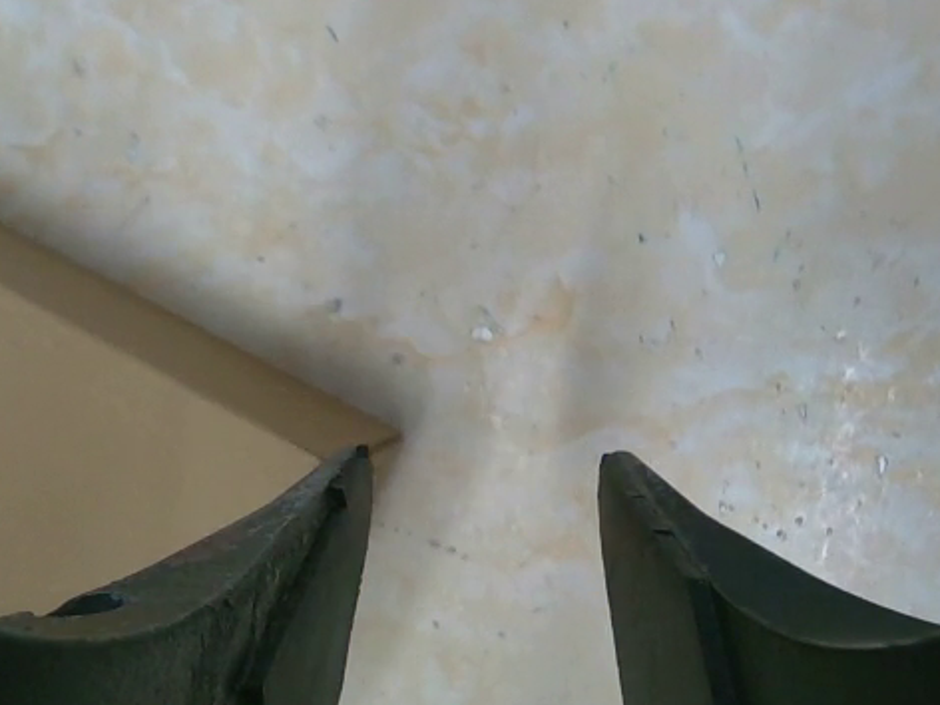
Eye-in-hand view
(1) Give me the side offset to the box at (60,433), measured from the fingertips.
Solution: 141 millimetres to the left
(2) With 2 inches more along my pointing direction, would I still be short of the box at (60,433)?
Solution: Yes
